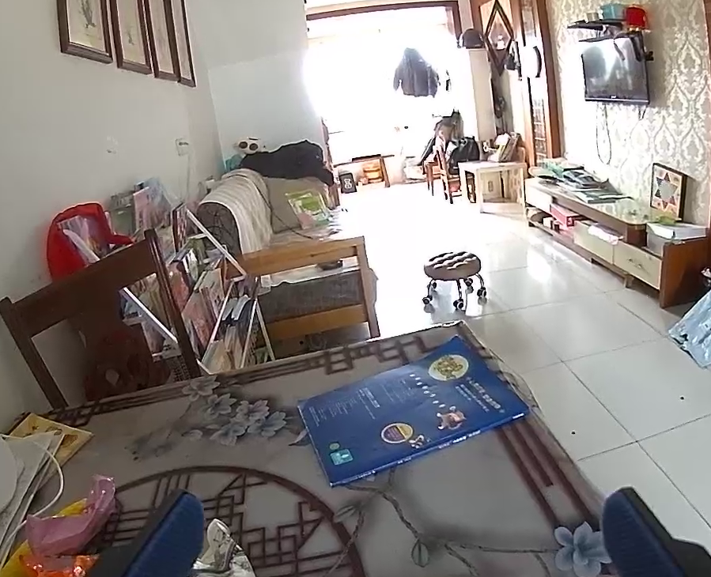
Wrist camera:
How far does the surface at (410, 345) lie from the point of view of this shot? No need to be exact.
around 77 centimetres
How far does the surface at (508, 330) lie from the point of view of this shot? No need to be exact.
around 232 centimetres
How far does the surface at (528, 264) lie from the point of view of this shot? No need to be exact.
around 312 centimetres
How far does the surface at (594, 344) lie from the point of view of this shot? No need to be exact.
around 206 centimetres
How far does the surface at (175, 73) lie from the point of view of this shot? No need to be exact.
around 252 centimetres
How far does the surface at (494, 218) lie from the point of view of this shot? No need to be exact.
around 426 centimetres
